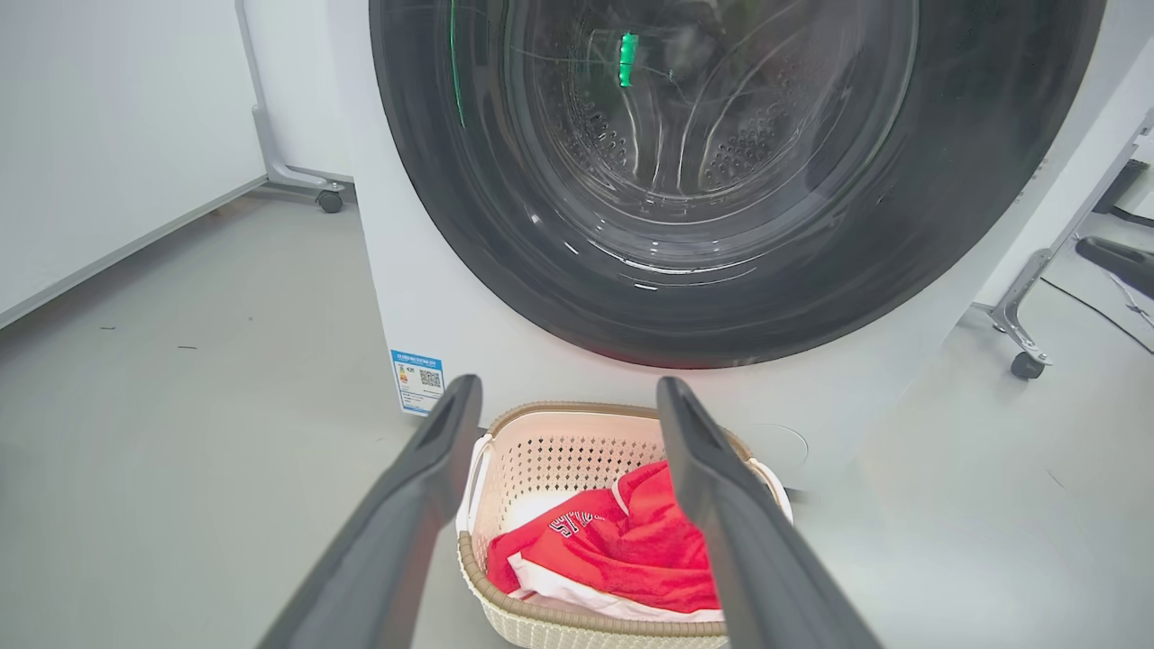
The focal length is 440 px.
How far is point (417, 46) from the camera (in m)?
0.273
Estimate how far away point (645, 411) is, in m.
0.440
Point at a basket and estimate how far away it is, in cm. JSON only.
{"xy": [558, 442], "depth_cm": 44.7}
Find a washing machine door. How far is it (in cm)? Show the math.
Location: (902, 224)
Edges: (412, 184), (1025, 184)
Size in the image = 1025 - 412 = 613 px
Actual size ≈ 39.9 cm
Depth = focal length × actual size / size in the image = 440 × 39.9 / 613 = 28.6 cm
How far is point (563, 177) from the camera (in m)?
0.348
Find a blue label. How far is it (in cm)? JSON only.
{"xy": [416, 380], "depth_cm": 50.2}
